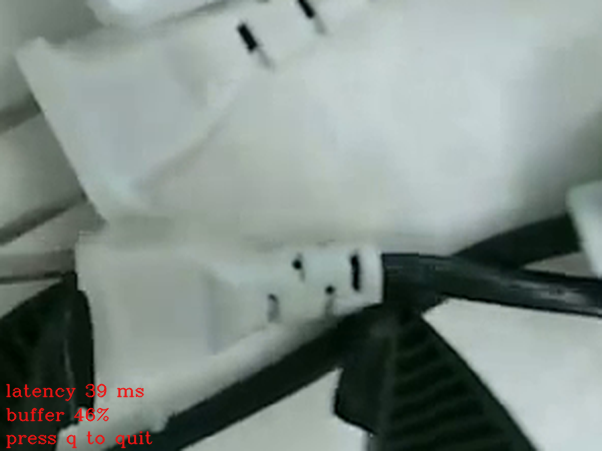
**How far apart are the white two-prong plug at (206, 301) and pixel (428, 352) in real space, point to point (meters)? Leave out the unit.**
0.030

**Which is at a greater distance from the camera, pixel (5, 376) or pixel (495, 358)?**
pixel (495, 358)

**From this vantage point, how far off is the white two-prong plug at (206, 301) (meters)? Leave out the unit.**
0.126

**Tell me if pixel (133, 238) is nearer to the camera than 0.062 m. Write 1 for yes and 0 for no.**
0

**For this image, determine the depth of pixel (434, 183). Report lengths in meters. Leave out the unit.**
0.129

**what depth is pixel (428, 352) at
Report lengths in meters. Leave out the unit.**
0.119

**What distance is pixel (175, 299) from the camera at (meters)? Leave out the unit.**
0.125

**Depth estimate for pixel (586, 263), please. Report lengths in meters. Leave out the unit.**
0.134

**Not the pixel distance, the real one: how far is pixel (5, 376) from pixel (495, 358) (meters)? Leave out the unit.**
0.072

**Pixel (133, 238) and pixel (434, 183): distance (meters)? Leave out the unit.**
0.041

